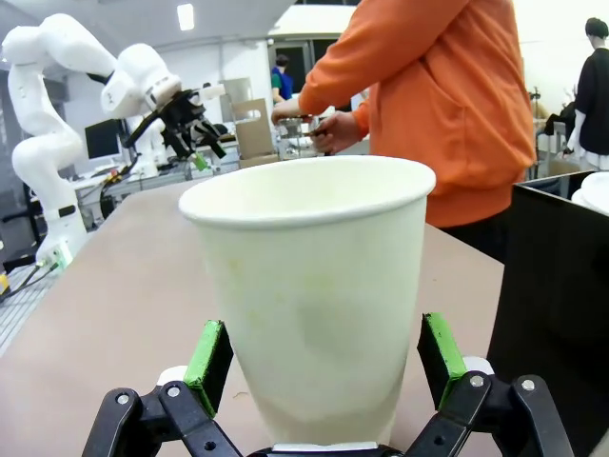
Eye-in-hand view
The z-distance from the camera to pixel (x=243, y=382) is 0.248 m.
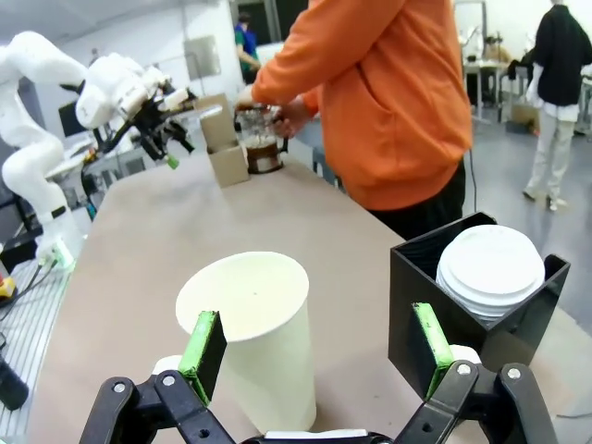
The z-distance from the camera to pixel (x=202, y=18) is 5.456 m.
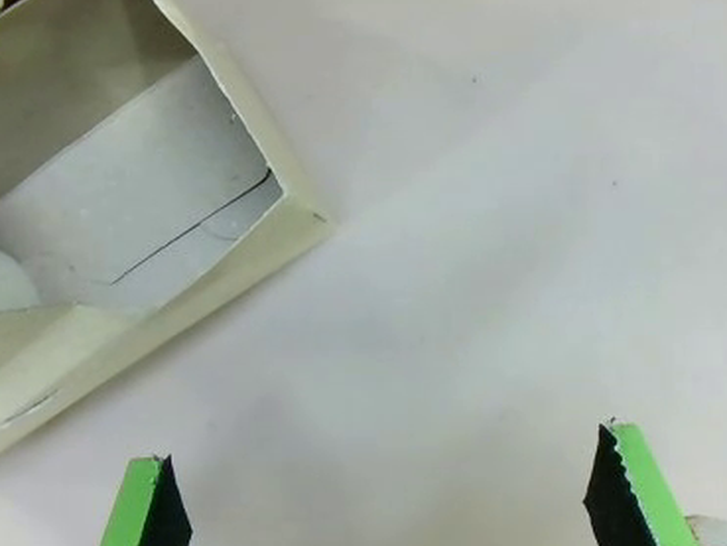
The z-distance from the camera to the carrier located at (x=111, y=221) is 0.256 m.
